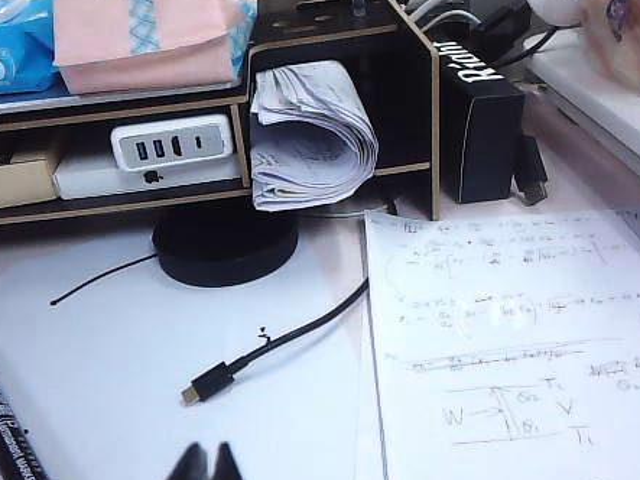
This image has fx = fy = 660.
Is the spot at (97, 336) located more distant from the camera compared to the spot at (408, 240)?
no
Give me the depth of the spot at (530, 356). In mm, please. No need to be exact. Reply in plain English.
Along the camera's viewing axis, the spot at (530, 356) is 343 mm out.
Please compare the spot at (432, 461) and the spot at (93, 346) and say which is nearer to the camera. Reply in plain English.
Of the spot at (432, 461) and the spot at (93, 346), the camera is closer to the spot at (432, 461).
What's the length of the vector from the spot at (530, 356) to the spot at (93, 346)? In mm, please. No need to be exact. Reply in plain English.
The estimated distance from the spot at (93, 346) to the spot at (530, 356) is 238 mm.
